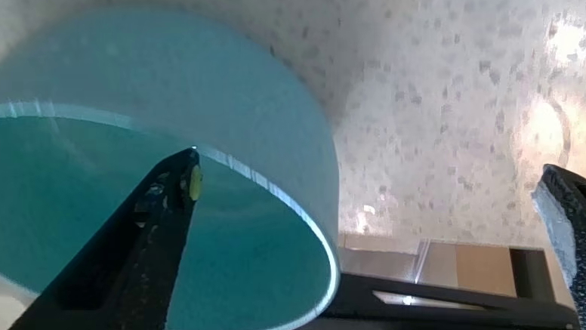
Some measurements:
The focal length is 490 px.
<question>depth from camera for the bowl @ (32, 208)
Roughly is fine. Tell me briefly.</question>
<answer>In camera coordinates, the bowl @ (32, 208) has a depth of 0.16 metres.</answer>
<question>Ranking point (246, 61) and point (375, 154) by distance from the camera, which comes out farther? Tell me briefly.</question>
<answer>Looking at point (246, 61) and point (375, 154), the one further back is point (375, 154).</answer>
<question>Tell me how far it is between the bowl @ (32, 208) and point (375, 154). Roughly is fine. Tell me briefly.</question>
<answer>As the crow flies, the bowl @ (32, 208) to point (375, 154) is 0.12 metres.</answer>
